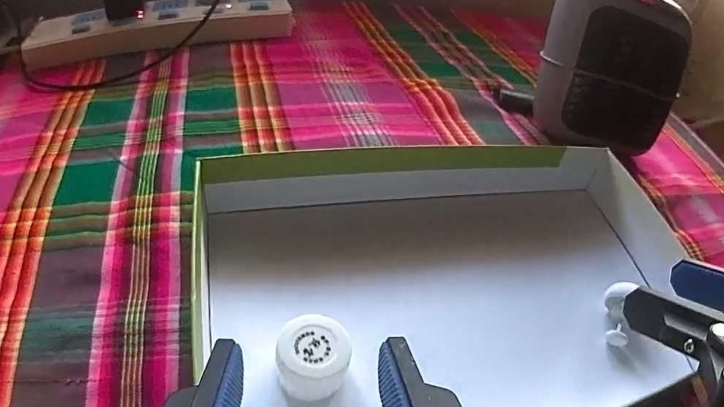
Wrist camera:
- Copying the photo's arrangement of the power strip and the white round cap located at (x=314, y=361) onto a shelf, which side would the white round cap located at (x=314, y=361) occupy, left or right?
1. right 2. left
- 1
- Would sliding the power strip a little rightward in the image bring it nearer to the white round cap located at (x=314, y=361)?
1. no 2. yes
- 2
- If you cropped rows off the top of the photo one at a time, which of the power strip or the white round cap located at (x=314, y=361) would disappear first?
1. the white round cap 2. the power strip
- 2
- Scanning the photo from top to bottom, do you reach the white round cap located at (x=314, y=361) before the power strip?
1. no 2. yes
- 1
